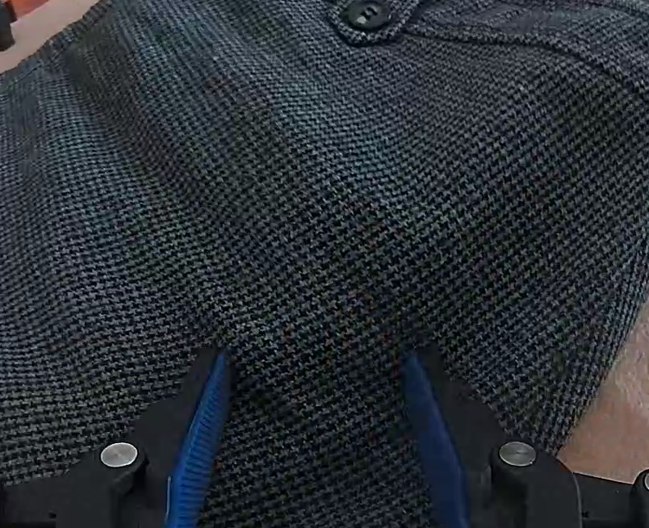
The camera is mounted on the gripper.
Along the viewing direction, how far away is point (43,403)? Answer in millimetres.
About 111 millimetres.
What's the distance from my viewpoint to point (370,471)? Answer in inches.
About 4.3 inches.
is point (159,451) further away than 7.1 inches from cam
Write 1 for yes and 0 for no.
0
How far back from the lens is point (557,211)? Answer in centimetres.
About 12.2 centimetres.
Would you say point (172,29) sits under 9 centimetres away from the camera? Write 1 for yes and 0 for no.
0
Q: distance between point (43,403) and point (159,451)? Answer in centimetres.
About 5.4 centimetres.
